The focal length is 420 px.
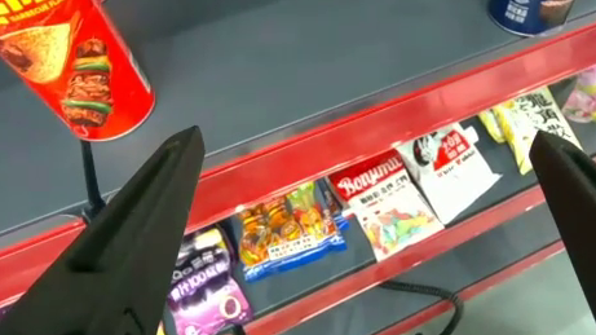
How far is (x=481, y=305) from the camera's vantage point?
1.10 m

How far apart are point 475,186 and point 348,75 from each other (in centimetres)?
46.9

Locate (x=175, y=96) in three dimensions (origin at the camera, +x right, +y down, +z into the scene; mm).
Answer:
(-95, -55, 340)

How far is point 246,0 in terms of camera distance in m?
0.40

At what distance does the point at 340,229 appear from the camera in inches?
27.34

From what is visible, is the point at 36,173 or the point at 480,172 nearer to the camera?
the point at 36,173

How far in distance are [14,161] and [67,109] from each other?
0.07 meters

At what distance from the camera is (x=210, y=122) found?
0.32 m

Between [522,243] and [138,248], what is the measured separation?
118.0 centimetres

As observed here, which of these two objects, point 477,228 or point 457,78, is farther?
point 477,228

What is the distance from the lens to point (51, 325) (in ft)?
0.23

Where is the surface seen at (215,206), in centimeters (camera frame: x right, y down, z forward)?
(-5.9, 2.8, 31.4)

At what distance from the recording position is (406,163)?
28.41 inches

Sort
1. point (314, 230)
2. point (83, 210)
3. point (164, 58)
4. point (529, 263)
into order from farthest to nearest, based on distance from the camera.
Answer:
point (529, 263) → point (314, 230) → point (164, 58) → point (83, 210)

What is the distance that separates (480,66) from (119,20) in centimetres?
31.9

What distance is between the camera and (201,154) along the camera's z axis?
0.13m

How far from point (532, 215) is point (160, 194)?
1210 millimetres

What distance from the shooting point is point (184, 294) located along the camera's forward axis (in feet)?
2.18

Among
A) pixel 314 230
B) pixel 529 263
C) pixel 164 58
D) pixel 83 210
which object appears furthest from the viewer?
pixel 529 263

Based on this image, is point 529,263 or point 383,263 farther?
point 529,263

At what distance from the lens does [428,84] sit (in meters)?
0.32

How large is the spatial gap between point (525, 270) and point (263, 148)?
1.10 meters

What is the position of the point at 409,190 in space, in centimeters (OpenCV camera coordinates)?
(18.6, 3.9, 69.5)
